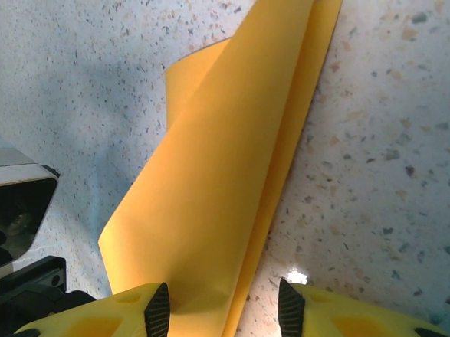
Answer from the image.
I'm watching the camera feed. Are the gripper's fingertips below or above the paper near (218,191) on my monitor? below
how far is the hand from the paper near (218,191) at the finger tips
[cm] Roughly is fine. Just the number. 3
